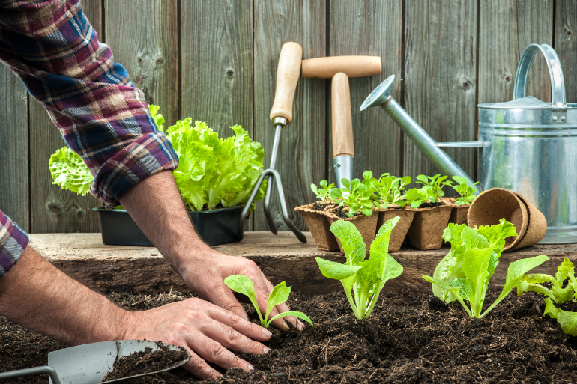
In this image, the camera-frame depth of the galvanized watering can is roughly 101.2 cm.
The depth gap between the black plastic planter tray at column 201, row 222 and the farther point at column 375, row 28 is 16.5 cm.
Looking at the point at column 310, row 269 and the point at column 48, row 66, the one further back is the point at column 310, row 269.
